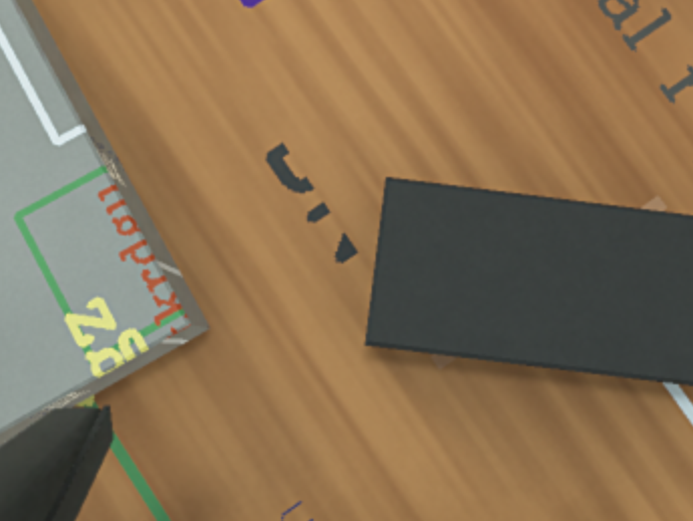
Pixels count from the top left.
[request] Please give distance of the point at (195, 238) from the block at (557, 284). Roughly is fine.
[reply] The distance is about 9 cm.
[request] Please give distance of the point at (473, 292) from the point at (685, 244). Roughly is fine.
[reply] The distance is about 5 cm.
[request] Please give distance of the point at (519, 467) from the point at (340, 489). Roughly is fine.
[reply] The distance is about 4 cm.
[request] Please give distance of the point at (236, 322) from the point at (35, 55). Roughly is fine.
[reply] The distance is about 8 cm.
